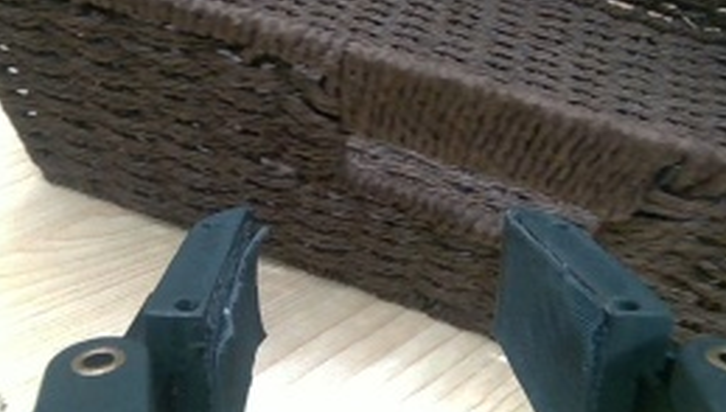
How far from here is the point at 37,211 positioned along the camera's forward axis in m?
0.26

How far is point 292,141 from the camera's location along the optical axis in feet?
0.66

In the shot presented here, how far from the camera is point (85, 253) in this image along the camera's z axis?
0.25 m

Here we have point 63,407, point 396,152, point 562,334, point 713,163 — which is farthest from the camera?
point 396,152

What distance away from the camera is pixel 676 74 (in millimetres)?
354

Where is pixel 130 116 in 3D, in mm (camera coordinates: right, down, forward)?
(-86, -33, 219)

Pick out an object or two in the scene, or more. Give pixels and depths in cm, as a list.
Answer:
- basket [144, 124]: 22.0 cm

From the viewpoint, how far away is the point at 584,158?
172 millimetres

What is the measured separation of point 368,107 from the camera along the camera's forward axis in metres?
0.18

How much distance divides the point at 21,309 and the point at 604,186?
215 millimetres

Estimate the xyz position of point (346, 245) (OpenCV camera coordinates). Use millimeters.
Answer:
(-7, 15, 233)

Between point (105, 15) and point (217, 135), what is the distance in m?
0.05

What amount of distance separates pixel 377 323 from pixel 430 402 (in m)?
0.04

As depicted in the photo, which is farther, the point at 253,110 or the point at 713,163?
the point at 253,110

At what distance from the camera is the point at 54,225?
0.26 meters

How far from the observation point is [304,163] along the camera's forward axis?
0.21 m

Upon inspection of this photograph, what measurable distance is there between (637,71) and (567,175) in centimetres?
20.8

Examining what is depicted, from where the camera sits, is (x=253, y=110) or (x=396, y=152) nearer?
(x=253, y=110)
